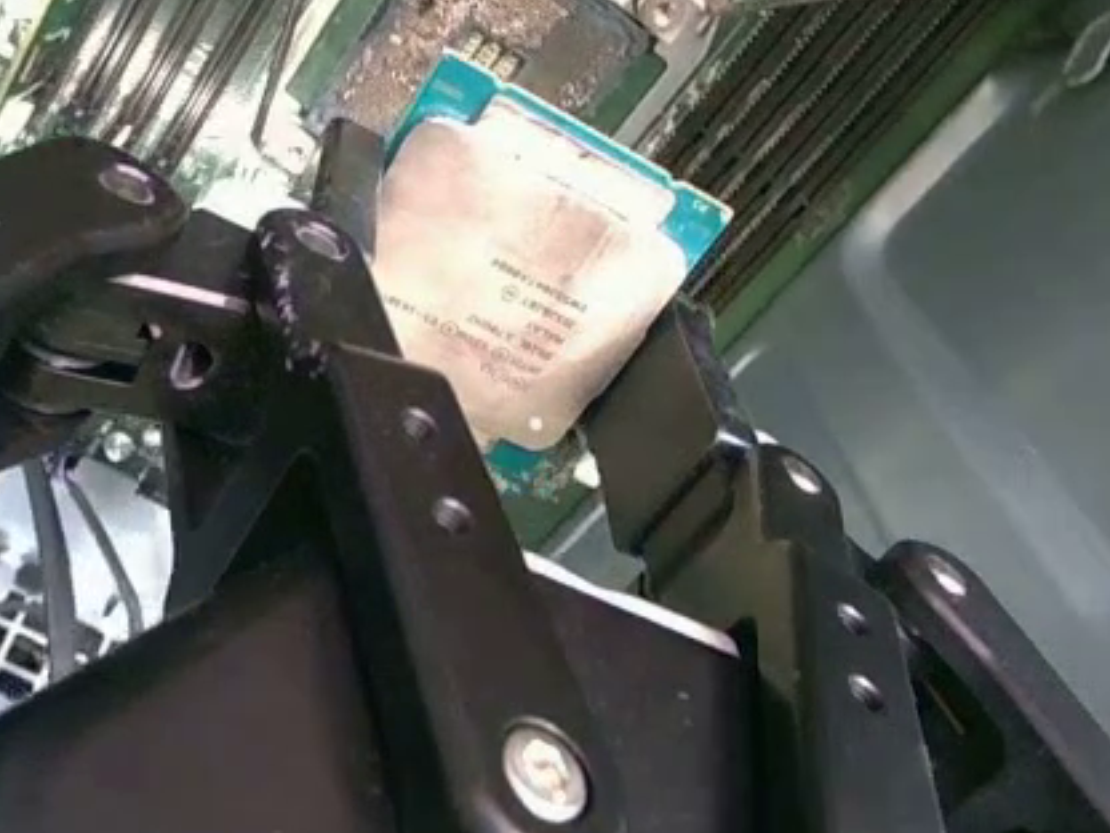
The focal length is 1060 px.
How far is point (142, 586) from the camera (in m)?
0.328
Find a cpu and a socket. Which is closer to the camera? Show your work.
Cpu: at (518, 279), depth ≈ 14.4 cm
Socket: at (478, 9), depth ≈ 22.5 cm
Compare the depths: 14.4 < 22.5
Closer to the camera: cpu
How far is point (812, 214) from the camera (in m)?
0.247
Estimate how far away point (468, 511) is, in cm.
8.2
